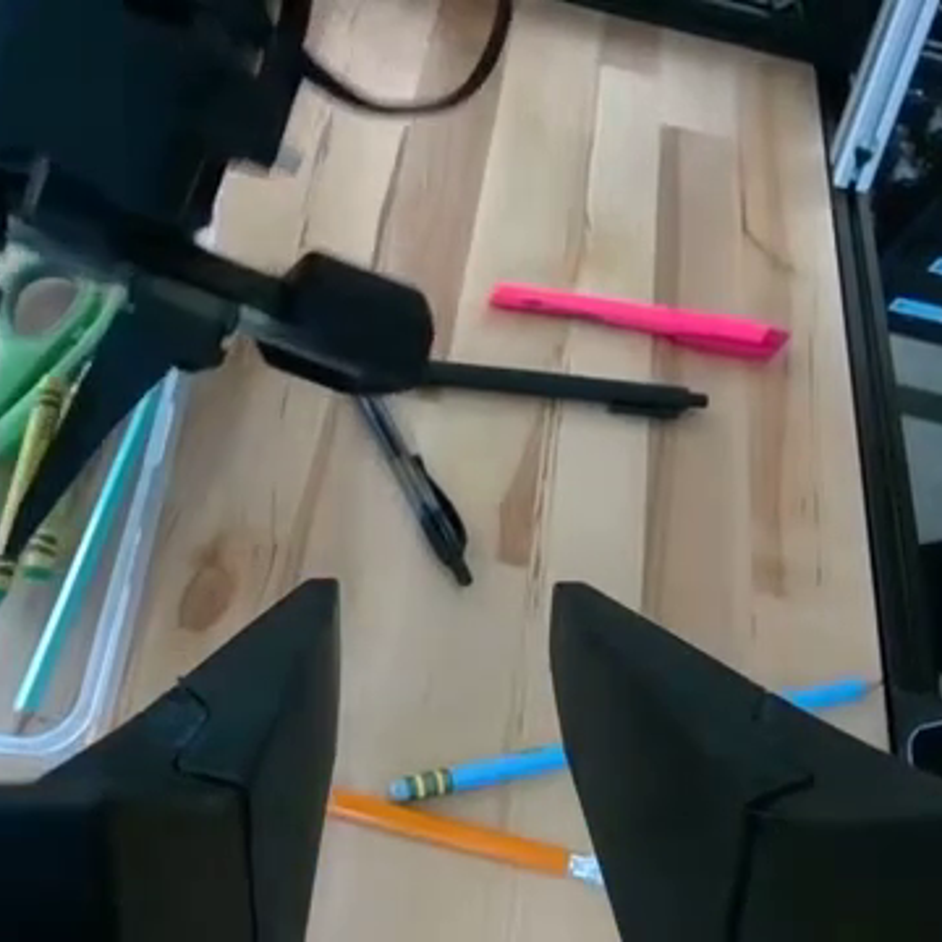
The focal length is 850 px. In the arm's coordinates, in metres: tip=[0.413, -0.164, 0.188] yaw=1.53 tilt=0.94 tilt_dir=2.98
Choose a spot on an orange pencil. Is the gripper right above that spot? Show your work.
Orange pencil: pixel (359, 809)
Where the gripper would land: (319, 861)
Error right in the image ≈ 0.011 m
Error up in the image ≈ 0.015 m
Image right, in the arm's axes = (cos(yaw), sin(yaw)) = (cos(1.53), sin(1.53)) = (0.041, 0.999)
Image up, in the arm's axes = (-sin(yaw), cos(yaw)) = (-0.999, 0.041)
Move = error right × image right + error up × image up = 0.011 × (0.041, 0.999) + 0.015 × (-0.999, 0.041) = (-0.015, 0.012) m
Target = tip + move = (0.413, -0.164) + (-0.015, 0.012) = (0.398, -0.152) m
Length of the move = √((-0.015)² + 0.012²) = 0.019 m
Lined up (within 0.02 m)? 0.019 < 0.02, so yes
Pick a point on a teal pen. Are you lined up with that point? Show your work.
Teal pen: pixel (482, 773)
Where the gripper would land: (319, 861)
Error right in the image ≈ 0.051 m
Error up in the image ≈ 0.027 m
Image right, in the arm's axes = (cos(yaw), sin(yaw)) = (cos(1.53), sin(1.53)) = (0.041, 0.999)
Image up, in the arm's axes = (-sin(yaw), cos(yaw)) = (-0.999, 0.041)
Move = error right × image right + error up × image up = 0.051 × (0.041, 0.999) + 0.027 × (-0.999, 0.041) = (-0.025, 0.052) m
Target = tip + move = (0.413, -0.164) + (-0.025, 0.052) = (0.388, -0.112) m
Length of the move = √((-0.025)² + 0.052²) = 0.058 m
Lined up (within 0.02 m)? 0.058 ≥ 0.02, so no
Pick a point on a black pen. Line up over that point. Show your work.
Black pen: pixel (435, 511)
Where the gripper would land: (319, 861)
Error right in the image ≈ 0.036 m
Error up in the image ≈ 0.120 m
Image right, in the arm's axes = (cos(yaw), sin(yaw)) = (cos(1.53), sin(1.53)) = (0.041, 0.999)
Image up, in the arm's axes = (-sin(yaw), cos(yaw)) = (-0.999, 0.041)
Move = error right × image right + error up × image up = 0.036 × (0.041, 0.999) + 0.120 × (-0.999, 0.041) = (-0.118, 0.041) m
Target = tip + move = (0.413, -0.164) + (-0.118, 0.041) = (0.295, -0.123) m
Length of the move = √((-0.118)² + 0.041²) = 0.125 m
Already lined up (within 0.02 m)? 0.125 ≥ 0.02, so no
